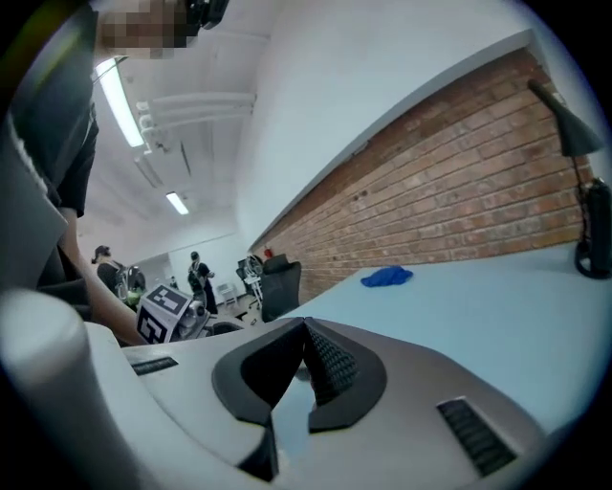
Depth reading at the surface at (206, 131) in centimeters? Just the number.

146.5

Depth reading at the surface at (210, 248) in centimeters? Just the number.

338.7

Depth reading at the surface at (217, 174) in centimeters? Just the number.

246.4

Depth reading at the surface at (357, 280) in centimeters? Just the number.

74.5

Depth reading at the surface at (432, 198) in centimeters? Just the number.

49.0

